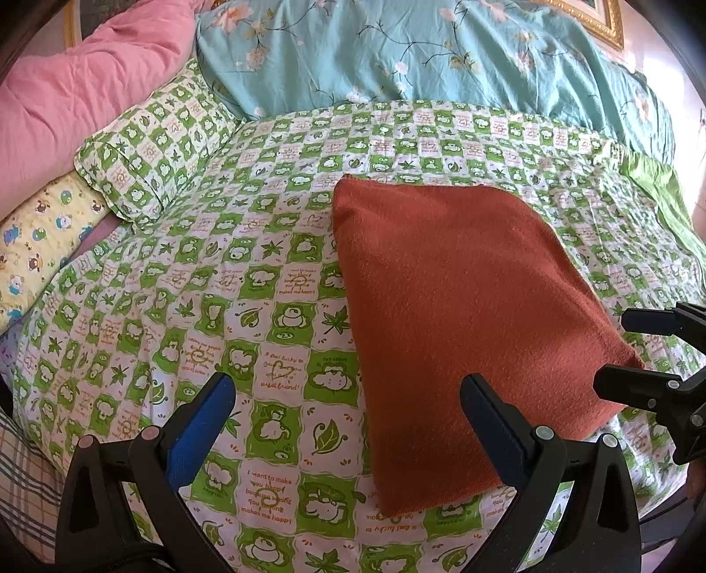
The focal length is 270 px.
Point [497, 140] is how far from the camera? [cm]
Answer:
Its depth is about 40.6 cm.
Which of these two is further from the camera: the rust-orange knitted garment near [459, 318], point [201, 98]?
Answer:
Point [201, 98] is the farther one.
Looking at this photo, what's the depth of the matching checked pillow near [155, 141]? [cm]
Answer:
That's 33.5 cm.
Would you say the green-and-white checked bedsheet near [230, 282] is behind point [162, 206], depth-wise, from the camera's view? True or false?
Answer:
False.
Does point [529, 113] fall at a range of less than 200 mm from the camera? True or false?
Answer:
False.
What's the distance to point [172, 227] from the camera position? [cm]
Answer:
I'd say 34.1 cm.
